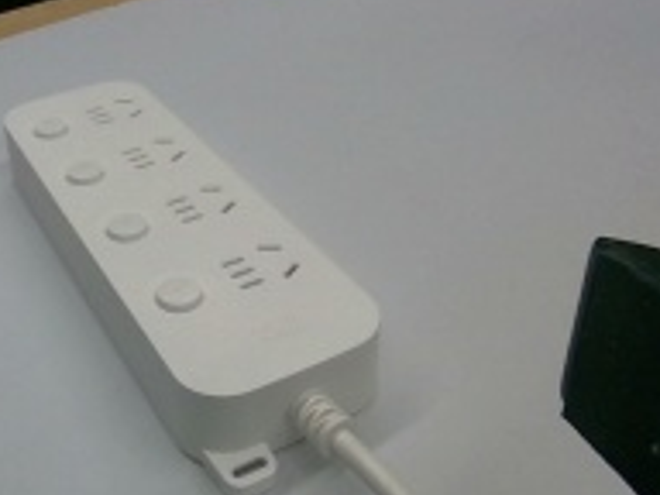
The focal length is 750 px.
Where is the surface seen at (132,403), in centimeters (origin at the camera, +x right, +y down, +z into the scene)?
(-6.4, 5.1, 23.4)

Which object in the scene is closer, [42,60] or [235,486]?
[235,486]

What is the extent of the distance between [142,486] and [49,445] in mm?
35

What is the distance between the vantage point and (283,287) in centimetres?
23.7

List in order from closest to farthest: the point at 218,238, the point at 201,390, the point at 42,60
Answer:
1. the point at 201,390
2. the point at 218,238
3. the point at 42,60

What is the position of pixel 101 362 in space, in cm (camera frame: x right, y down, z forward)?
(-7.9, 3.9, 24.7)

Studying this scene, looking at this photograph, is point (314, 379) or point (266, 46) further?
point (266, 46)

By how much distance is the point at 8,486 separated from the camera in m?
0.205

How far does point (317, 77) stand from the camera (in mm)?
439

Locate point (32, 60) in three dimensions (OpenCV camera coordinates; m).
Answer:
(-0.186, -0.118, 0.453)

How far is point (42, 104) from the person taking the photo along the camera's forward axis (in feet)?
1.092

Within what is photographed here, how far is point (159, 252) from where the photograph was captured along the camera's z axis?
0.248 m

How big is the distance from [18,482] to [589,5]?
1.553ft

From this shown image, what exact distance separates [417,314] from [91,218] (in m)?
0.123

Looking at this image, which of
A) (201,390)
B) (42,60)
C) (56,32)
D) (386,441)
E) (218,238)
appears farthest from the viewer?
(56,32)

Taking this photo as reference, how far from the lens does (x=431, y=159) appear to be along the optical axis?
1.200 ft

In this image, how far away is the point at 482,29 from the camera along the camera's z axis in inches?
19.54

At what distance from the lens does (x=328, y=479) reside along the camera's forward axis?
216 mm

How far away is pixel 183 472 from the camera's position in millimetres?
213

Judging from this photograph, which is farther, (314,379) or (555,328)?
(555,328)

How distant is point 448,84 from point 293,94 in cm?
8.5

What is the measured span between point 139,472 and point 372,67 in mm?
304

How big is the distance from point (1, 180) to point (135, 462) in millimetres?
186
